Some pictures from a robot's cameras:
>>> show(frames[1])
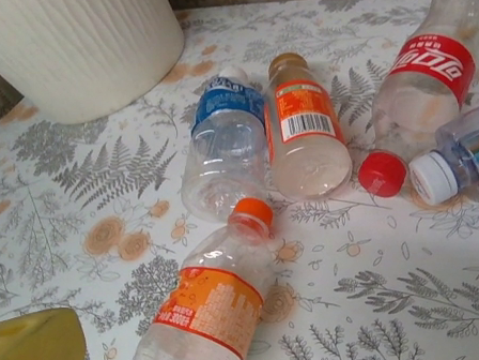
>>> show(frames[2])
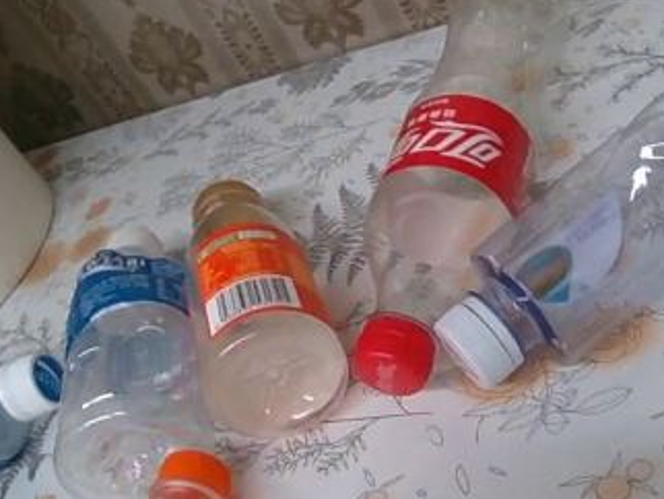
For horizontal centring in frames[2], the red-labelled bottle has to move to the left.
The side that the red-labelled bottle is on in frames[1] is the right.
